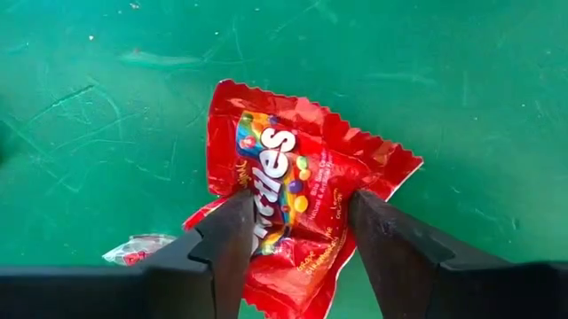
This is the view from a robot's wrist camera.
As seen in the photo, which lies farther from the camera: point column 61, row 243 or point column 234, row 202?
Point column 61, row 243.

What's the range from the camera to point column 206, row 73?
~9.6 cm.

How far back from the lens is point column 31, row 159?
~10.9 cm.

How far does point column 18, row 61 lie from the point of view of this shot?
~10.4 cm.

What is the depth value of point column 390, row 227?
~7.6 cm.

distance from camera to point column 281, row 69?
~9.3 cm.

Please compute the straight-line distance between point column 18, row 61 and point column 206, row 73.
~7.2 cm.

